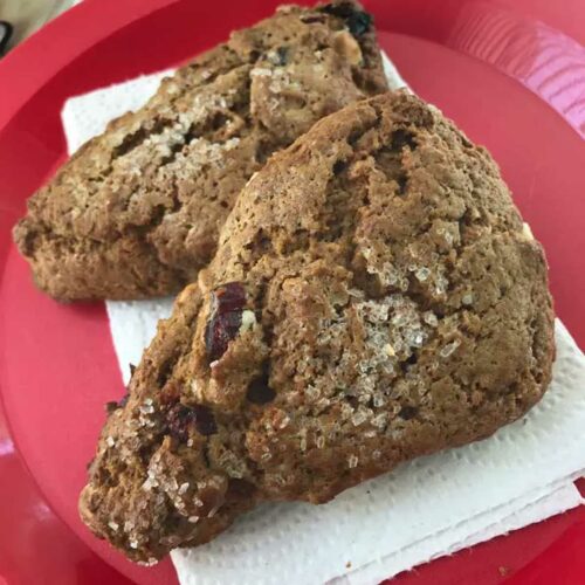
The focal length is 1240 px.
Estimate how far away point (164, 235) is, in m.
0.28
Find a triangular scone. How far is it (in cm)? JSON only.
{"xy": [330, 331], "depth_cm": 24.0}
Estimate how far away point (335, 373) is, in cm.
24.0
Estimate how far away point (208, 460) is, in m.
0.24
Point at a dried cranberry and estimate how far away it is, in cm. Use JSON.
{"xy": [224, 318], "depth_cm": 24.1}
